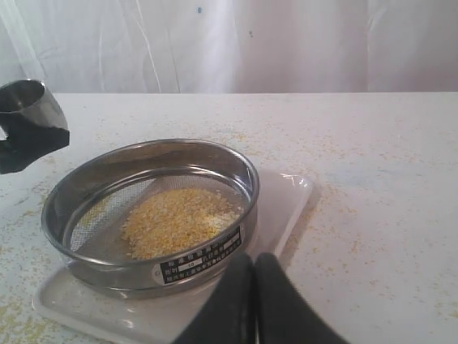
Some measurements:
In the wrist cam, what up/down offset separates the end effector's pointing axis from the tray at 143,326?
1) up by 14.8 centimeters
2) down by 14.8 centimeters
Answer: 2)
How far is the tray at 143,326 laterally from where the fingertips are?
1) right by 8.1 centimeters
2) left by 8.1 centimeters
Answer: 2)
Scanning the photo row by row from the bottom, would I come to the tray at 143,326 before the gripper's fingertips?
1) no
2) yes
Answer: 2)
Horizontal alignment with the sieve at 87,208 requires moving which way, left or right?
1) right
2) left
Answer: 2)
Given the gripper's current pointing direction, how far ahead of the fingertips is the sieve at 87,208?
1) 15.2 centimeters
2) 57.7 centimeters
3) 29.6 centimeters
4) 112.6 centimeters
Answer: 3)
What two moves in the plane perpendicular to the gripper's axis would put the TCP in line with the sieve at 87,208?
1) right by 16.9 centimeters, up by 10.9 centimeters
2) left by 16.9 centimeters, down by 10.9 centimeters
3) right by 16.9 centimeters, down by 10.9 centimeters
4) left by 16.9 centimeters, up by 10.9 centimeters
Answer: 2)
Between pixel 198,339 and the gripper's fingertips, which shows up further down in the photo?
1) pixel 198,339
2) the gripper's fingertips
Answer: 1)
